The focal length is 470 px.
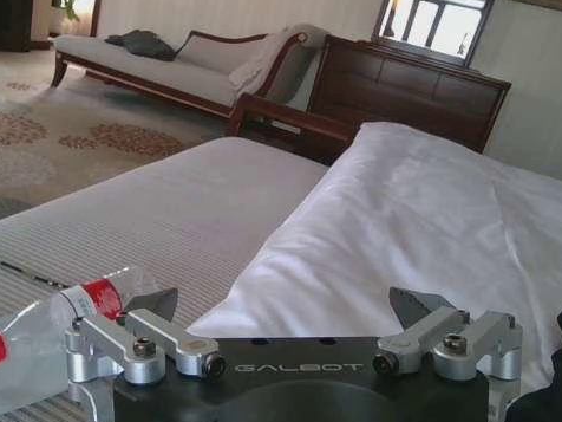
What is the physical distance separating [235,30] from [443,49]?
5.105ft

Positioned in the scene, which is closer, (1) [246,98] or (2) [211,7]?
(1) [246,98]

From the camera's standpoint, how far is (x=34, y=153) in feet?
7.042

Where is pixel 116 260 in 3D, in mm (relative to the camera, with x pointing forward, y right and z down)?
(729, -261, 79)

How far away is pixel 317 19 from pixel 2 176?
2.469m

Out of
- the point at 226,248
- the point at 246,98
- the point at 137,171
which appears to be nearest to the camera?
the point at 226,248

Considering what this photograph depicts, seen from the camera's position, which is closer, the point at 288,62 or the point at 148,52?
the point at 288,62

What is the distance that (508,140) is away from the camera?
129.22 inches

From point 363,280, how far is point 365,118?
8.903 ft

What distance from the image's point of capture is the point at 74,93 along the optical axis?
3.309m

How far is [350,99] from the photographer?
3.074 meters

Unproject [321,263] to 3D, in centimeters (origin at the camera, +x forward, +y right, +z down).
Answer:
(52.1, 4.5, 5.7)

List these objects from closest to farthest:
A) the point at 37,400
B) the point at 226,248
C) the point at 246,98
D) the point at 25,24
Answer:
the point at 37,400
the point at 226,248
the point at 246,98
the point at 25,24

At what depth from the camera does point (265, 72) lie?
9.541 feet

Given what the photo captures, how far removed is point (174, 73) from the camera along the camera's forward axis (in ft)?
10.178

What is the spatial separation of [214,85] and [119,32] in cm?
141.7

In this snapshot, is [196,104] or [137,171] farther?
[196,104]

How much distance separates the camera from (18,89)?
3.050 metres

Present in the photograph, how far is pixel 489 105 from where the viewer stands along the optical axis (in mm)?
2845

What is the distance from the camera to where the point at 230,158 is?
138.2cm

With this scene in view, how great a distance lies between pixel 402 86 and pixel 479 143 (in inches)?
23.45

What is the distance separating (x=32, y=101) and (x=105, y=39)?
0.946 m

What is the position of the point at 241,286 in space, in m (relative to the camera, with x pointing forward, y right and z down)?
(0.493, -0.042, 0.079)
